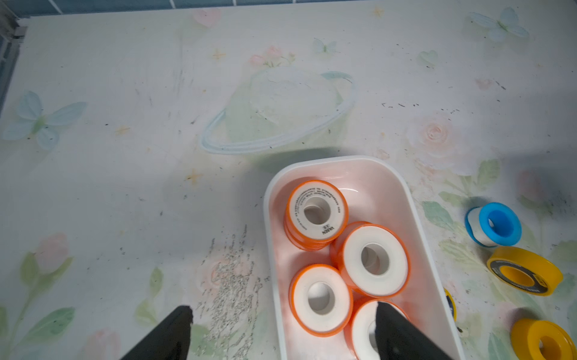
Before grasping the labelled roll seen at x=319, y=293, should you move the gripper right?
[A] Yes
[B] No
A
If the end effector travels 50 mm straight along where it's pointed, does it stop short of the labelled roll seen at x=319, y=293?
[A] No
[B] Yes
B
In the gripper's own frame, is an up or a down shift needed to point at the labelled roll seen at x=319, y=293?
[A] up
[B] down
B
